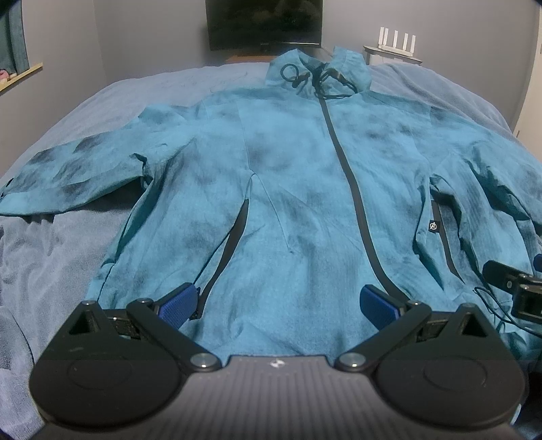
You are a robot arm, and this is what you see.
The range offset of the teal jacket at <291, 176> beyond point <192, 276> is twelve centimetres.
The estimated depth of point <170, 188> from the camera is thirty-three centimetres.
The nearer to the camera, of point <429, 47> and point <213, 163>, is point <213, 163>.
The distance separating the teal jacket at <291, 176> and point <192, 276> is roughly twenty-one centimetres.
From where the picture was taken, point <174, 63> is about one hundred fifty-seven centimetres away.
